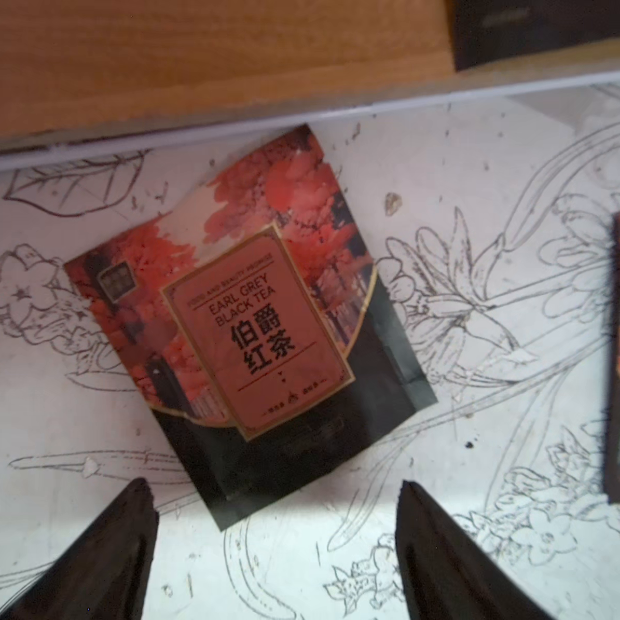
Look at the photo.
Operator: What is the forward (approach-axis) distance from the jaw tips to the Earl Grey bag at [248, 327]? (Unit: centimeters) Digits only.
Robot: 2.6
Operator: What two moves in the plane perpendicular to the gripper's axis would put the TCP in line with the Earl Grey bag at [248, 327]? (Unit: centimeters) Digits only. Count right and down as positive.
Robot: (-0.9, -3.6)
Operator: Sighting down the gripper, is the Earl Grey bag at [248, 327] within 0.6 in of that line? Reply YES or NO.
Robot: NO.
